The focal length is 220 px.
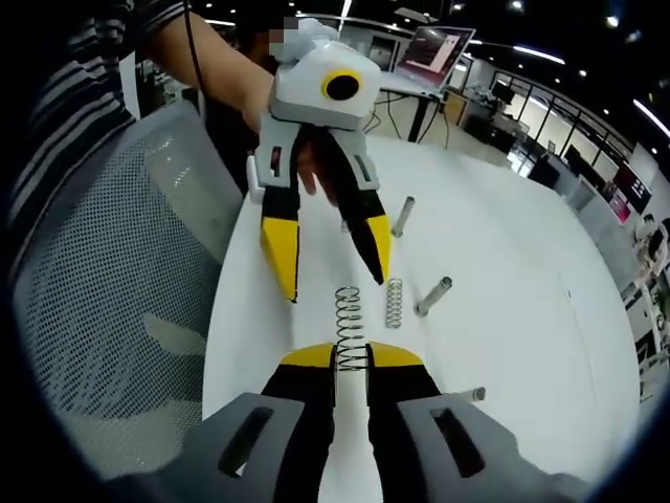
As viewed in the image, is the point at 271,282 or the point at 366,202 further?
the point at 271,282

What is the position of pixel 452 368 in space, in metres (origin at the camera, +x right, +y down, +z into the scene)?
(0.109, 0.119, 0.179)

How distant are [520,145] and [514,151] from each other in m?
0.234

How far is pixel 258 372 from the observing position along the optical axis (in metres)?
0.157

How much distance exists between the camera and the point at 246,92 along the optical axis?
0.527ft

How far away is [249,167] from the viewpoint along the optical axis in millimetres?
128

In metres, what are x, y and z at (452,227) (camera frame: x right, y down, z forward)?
(0.173, -0.033, 0.321)

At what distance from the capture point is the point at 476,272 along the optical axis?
267 mm

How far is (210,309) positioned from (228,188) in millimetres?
167

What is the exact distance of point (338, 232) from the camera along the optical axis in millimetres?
278

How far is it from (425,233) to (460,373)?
0.195 meters

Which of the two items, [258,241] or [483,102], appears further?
[483,102]

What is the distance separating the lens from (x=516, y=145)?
3.299m

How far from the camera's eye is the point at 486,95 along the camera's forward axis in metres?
2.998

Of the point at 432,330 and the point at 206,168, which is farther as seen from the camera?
the point at 206,168

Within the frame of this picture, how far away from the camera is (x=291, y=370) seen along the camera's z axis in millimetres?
79

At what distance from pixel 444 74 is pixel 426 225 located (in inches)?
18.22

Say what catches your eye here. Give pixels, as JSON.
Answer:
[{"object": "small wire spring", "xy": [349, 323]}]
